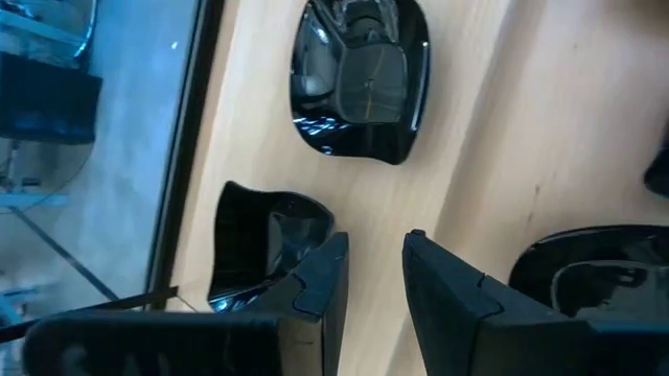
Query: I need to know whether the rounded plate seen at (360, 77) is less than 26 cm from the hand's fingertips. (Y/N)
Result: Y
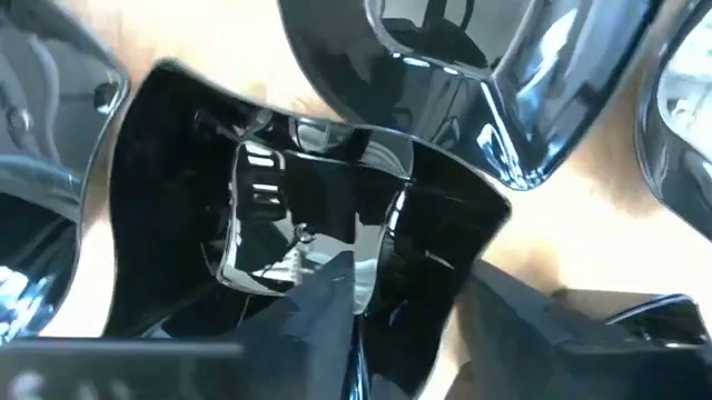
Query: I need to know whether the square plate seen at (290, 212) is less than 8 cm from the hand's fingertips. (Y/N)
Result: Y
